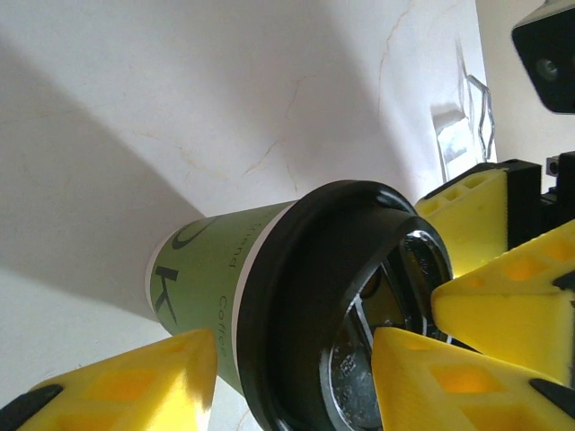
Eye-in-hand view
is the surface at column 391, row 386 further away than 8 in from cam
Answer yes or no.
No.
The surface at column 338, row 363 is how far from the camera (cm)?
About 9.3 cm.
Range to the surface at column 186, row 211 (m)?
About 0.193 m.
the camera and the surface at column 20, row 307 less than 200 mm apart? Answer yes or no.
Yes.
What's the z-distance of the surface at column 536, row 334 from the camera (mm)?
About 97 mm.
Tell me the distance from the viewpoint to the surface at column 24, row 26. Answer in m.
About 0.144 m.
